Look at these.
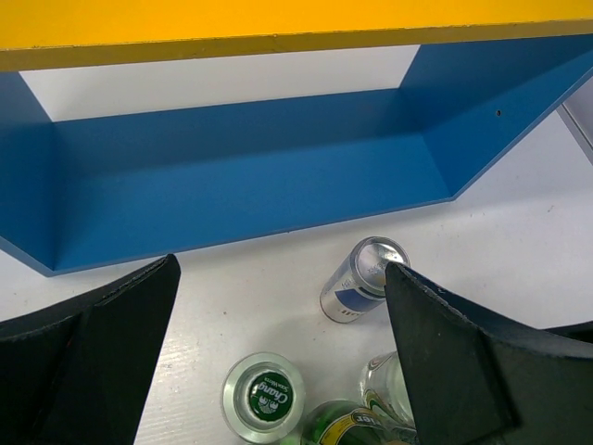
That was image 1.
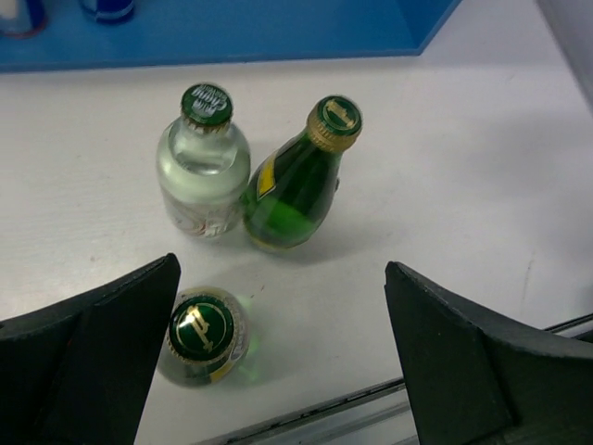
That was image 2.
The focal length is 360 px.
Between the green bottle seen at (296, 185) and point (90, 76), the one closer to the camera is the green bottle seen at (296, 185).
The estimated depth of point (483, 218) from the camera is 42.8 centimeters.
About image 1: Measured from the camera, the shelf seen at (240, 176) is 46.0 centimeters away.
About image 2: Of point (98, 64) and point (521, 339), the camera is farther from point (98, 64).
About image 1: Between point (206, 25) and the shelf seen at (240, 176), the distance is 27.6 centimeters.
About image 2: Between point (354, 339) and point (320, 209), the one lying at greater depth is point (354, 339).
